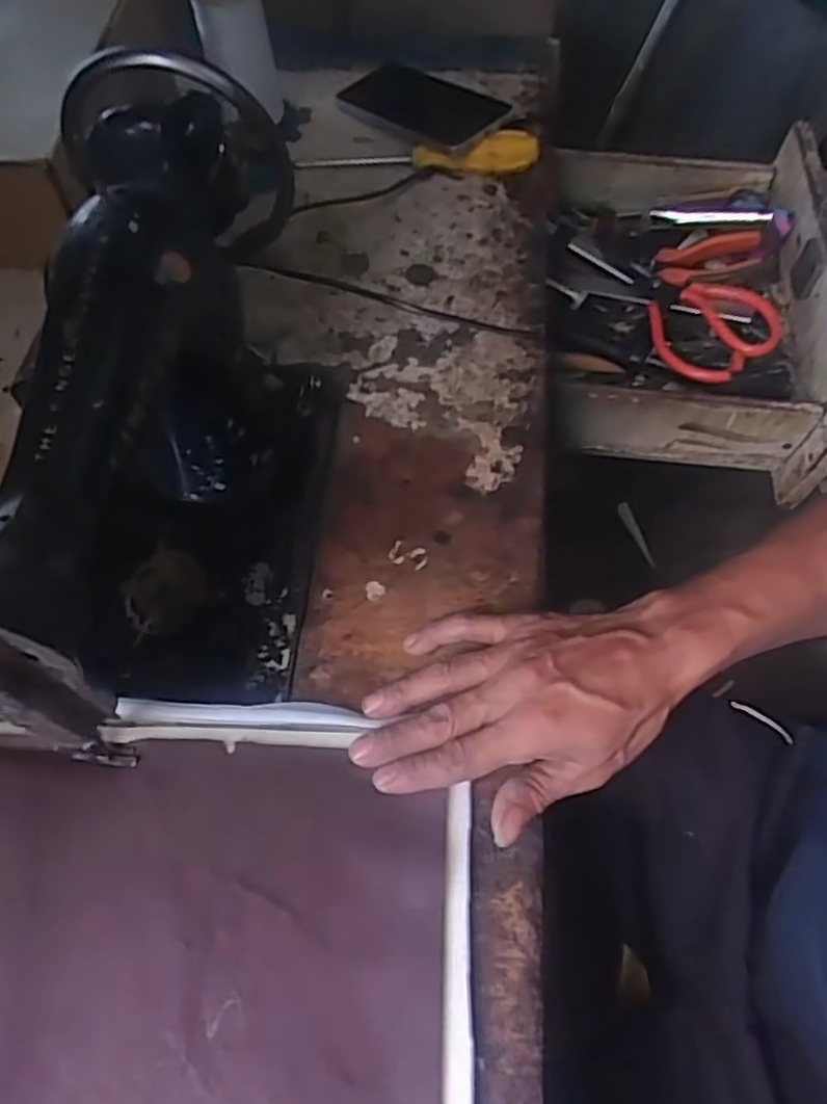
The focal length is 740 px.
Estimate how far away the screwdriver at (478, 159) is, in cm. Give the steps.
Opposite edges: (296, 169), (536, 134)
Actual size across the line of sight ≈ 21.5 cm
Apparent size = √((536 - 296)² + (169 - 134)²) = 243 px
Depth = focal length × actual size / apparent size = 740 × 21.5 / 243 = 65.5 cm
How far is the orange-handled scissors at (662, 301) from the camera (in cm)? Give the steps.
Opposite edges: (547, 284), (775, 351)
Actual size across the line of sight ≈ 21.7 cm
Apparent size = √((775 - 547)² + (351 - 284)²) = 238 px
Depth = focal length × actual size / apparent size = 740 × 21.7 / 238 = 67.5 cm
